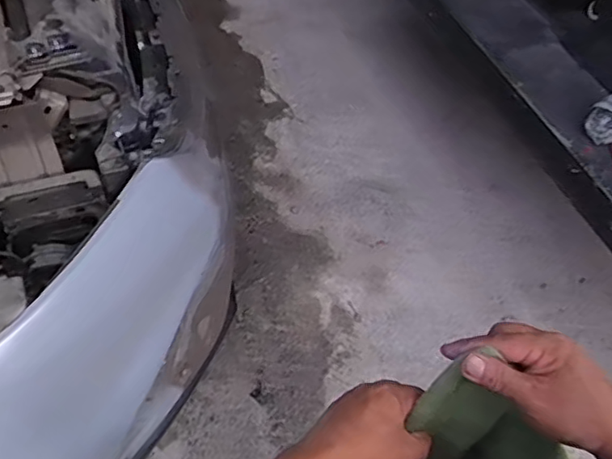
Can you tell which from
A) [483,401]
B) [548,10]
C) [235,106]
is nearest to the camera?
[483,401]

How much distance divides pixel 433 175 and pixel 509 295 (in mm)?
407

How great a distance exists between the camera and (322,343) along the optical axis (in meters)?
1.52

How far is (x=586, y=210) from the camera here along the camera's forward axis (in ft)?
4.44

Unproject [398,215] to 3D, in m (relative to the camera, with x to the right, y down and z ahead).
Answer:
(0.264, -0.040, 1.733)

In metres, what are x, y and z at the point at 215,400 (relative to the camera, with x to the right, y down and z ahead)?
(-0.213, 0.402, 1.416)

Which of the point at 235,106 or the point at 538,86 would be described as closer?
the point at 538,86

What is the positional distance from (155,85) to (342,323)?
2.636ft

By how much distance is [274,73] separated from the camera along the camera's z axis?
1.92 metres

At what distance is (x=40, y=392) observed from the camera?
783mm

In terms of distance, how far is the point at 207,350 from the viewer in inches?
43.28

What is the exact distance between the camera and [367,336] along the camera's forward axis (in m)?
1.54

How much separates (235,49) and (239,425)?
3.869 ft

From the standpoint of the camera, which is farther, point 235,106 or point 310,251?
point 235,106

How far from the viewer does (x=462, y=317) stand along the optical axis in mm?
1597

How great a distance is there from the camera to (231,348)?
1.48 m

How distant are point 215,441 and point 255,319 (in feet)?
1.00

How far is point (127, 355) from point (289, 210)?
863 mm

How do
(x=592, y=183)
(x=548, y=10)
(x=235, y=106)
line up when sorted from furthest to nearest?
(x=235, y=106) → (x=548, y=10) → (x=592, y=183)

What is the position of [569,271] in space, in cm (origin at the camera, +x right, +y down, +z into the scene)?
(72.7, 11.5, 169.7)

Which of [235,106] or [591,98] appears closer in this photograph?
[591,98]

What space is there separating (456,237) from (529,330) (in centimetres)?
122.7

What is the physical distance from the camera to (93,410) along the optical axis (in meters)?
0.87
